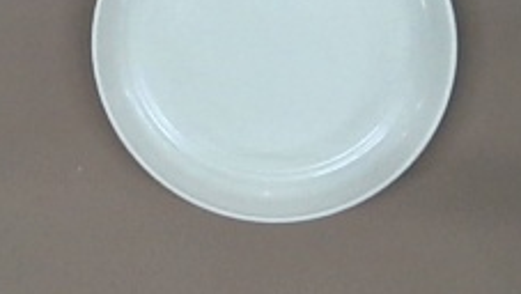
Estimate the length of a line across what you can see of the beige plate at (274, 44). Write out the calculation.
Real size ≈ 19.9 cm
Opposite edges: (90, 44), (457, 44)
Size in pixels = 457 - 90 = 367 px
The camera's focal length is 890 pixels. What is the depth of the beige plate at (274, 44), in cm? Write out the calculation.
Distance from the camera = focal length × real size / size in pixels = 890 × 19.9 / 367 = 48.3 cm
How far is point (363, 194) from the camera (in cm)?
50.4
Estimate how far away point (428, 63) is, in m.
0.482
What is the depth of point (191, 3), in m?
0.502
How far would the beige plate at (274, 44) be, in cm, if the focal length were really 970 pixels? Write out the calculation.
Distance from the camera = focal length × real size / size in pixels = 970 × 19.9 / 367 = 52.6 cm
